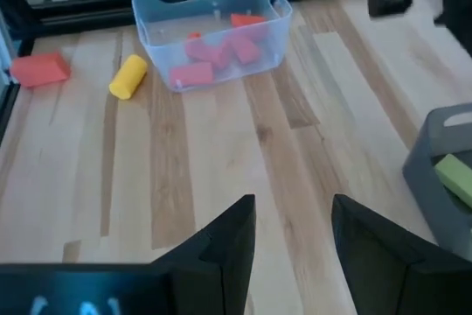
Question: After rotating the frame by 180°, which direction from the yellow cylinder at 128,77, left or right, would you look to find the light green block at 465,183?
Answer: left

Question: In the camera's image, would moving the yellow cylinder at 128,77 straight to the right head it toward the light green block at 465,183?
Answer: yes

